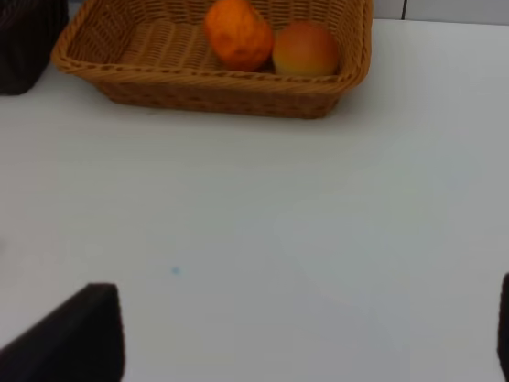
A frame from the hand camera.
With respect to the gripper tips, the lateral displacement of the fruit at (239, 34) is 5.0 cm to the left.
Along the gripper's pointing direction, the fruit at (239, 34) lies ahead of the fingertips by 40.9 cm.
